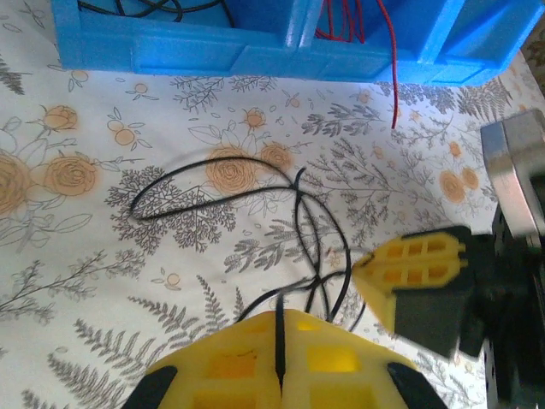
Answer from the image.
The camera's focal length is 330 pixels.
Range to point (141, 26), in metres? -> Somewhere near 0.194 m.
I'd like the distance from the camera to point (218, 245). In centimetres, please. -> About 23.4 cm from the camera.
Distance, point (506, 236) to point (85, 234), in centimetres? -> Around 23.5 cm.
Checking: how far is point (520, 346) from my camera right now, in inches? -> It's 5.8 in away.
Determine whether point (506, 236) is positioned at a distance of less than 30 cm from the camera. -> yes
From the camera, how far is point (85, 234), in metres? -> 0.200 m or so.
